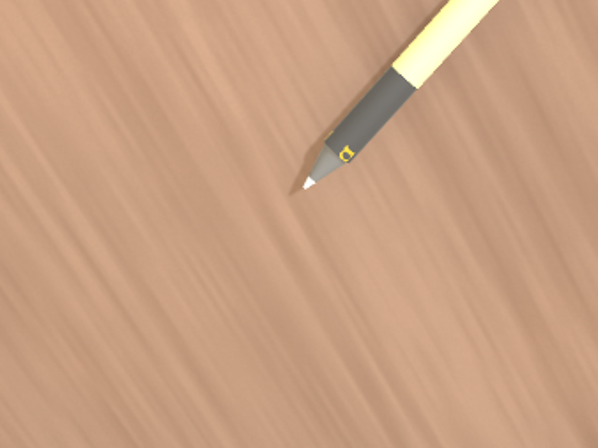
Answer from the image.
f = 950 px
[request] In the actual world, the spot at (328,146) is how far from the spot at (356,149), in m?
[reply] 0.006 m
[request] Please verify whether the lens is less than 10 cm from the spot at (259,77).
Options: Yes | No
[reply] No
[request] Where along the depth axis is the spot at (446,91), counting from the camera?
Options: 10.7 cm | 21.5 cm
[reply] 21.5 cm
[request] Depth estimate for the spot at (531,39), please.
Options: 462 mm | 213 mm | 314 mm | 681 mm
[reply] 213 mm
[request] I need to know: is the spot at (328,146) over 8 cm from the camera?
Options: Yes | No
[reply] Yes
